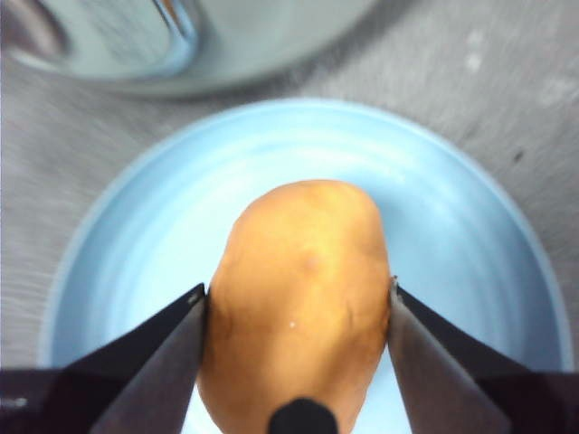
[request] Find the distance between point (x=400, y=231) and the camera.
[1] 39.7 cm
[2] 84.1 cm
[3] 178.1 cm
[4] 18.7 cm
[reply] [4] 18.7 cm
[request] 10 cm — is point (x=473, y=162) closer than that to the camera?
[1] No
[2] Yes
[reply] [1] No
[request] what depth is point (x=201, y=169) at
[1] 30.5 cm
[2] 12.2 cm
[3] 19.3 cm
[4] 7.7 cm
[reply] [3] 19.3 cm
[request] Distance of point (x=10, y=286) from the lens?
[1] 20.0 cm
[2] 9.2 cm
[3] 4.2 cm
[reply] [1] 20.0 cm
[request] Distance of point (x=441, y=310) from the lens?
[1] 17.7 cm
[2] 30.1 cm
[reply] [1] 17.7 cm
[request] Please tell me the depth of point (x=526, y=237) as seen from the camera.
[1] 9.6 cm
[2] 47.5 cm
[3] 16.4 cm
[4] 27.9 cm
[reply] [3] 16.4 cm
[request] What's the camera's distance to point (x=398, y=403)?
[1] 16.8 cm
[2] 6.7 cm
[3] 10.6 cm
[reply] [1] 16.8 cm
